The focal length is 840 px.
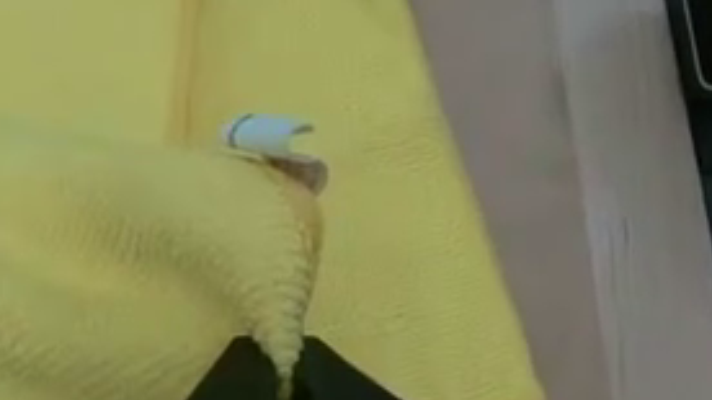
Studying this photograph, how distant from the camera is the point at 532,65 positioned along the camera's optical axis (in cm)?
27.5

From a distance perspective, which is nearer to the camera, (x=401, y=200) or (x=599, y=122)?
(x=401, y=200)

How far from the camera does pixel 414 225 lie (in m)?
0.24

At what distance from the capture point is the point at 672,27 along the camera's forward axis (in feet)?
0.99

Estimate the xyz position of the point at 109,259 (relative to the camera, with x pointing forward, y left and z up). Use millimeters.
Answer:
(169, 51, -12)

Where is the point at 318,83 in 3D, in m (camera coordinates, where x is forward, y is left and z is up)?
(0.241, 0.012, 0.033)

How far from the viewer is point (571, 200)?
0.862ft

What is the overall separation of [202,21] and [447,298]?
102 millimetres

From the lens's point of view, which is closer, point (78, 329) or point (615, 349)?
point (78, 329)

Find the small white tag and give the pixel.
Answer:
[269, 132]

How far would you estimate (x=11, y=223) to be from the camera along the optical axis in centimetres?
18.1

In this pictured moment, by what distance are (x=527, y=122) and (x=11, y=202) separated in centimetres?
15.6

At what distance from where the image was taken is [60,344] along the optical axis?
0.16 m

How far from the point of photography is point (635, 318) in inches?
10.09

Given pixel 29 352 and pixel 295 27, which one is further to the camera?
pixel 295 27

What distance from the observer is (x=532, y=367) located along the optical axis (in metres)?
0.24

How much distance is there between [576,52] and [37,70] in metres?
0.17

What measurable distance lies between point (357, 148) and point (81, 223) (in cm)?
8.9
